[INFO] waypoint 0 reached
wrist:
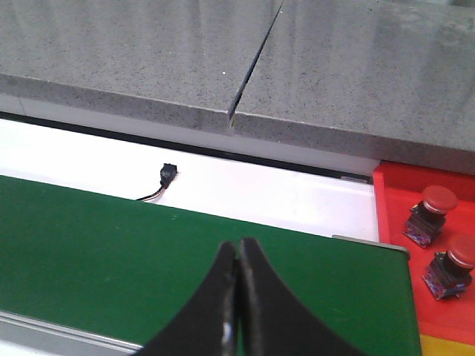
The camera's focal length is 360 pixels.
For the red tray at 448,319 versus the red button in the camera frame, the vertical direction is down.
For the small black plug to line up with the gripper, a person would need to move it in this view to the right.
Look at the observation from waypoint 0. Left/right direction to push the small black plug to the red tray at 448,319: right.
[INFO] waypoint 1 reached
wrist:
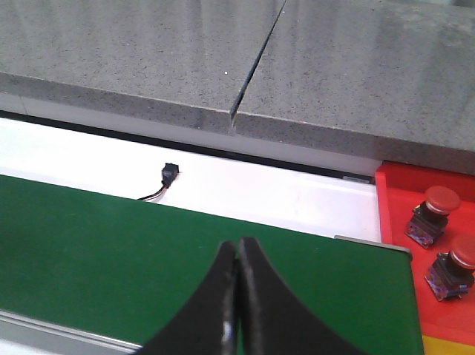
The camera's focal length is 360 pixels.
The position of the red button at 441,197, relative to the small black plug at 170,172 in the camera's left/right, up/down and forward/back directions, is 0.33m right, 0.03m down and 0.11m back.
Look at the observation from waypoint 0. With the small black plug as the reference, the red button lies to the right in the picture.
